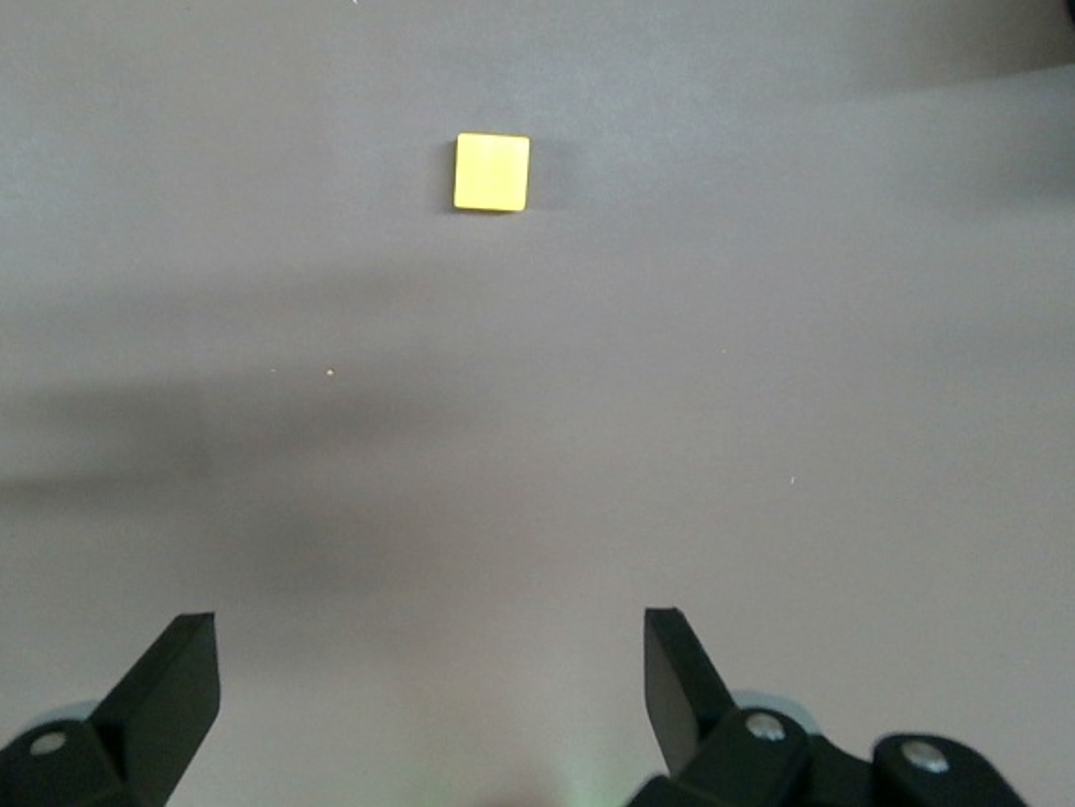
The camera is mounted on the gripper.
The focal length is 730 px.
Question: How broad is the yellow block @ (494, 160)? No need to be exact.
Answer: 5 cm

